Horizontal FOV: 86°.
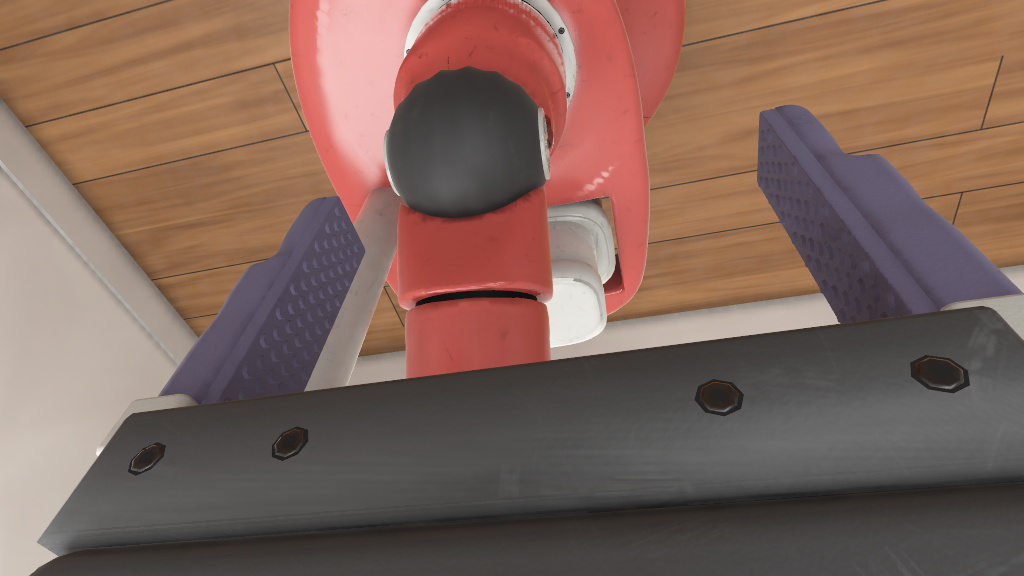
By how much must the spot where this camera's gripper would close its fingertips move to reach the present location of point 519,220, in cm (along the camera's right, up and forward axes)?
(-0.3, 1.7, 20.8)

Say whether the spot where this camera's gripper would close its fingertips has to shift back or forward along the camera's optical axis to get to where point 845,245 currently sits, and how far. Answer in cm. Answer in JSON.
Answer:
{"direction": "back", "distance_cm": 5.5}

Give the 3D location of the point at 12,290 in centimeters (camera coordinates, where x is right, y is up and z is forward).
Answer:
(-92.3, -0.5, 102.5)

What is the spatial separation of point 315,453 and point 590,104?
1.758 ft

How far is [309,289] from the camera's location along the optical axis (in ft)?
0.44

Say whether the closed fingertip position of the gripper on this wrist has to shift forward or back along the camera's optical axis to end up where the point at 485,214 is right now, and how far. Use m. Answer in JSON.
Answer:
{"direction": "forward", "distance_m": 0.215}

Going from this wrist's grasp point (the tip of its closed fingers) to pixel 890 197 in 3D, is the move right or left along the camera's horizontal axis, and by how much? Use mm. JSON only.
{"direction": "right", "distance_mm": 58}

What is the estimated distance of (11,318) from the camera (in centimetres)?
101.6

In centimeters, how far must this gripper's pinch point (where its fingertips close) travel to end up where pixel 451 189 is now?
21.5

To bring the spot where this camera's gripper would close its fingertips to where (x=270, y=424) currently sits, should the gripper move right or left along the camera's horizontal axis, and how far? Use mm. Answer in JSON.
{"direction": "left", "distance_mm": 39}

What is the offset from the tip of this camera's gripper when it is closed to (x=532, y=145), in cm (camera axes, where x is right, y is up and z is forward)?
(0.6, 6.7, 21.4)

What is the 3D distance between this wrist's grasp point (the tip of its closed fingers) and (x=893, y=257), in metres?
0.09

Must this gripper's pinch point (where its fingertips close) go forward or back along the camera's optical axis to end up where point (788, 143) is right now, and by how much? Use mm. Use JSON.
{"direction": "back", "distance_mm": 32}

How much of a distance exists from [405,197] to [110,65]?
95.6 cm

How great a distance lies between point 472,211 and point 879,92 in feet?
3.05

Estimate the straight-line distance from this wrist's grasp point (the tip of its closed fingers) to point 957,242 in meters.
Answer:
0.09

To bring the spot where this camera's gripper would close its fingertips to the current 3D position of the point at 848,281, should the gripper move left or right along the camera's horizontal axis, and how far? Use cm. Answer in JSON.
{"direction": "right", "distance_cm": 5.0}

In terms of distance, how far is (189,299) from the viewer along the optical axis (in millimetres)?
1353

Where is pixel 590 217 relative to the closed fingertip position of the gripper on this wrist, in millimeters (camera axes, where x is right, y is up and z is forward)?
(82, 54, 483)

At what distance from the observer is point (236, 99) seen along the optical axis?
1025 mm
